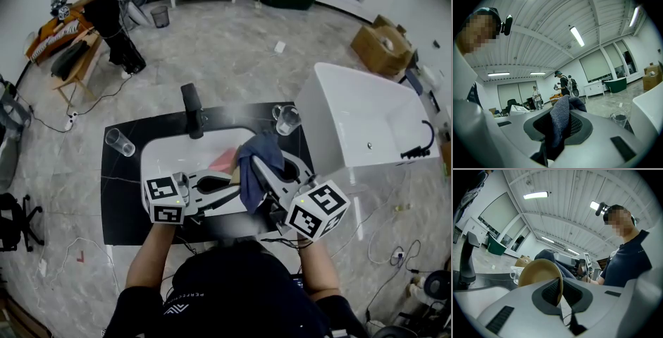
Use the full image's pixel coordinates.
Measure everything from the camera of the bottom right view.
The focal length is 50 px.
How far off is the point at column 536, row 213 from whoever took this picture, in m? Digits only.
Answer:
2.063
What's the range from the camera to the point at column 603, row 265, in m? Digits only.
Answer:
3.059
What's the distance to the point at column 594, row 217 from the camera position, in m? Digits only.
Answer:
1.258
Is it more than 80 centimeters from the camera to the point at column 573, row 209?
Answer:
yes
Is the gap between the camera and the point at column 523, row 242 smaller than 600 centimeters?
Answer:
yes
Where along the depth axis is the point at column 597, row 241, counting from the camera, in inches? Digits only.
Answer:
84.6
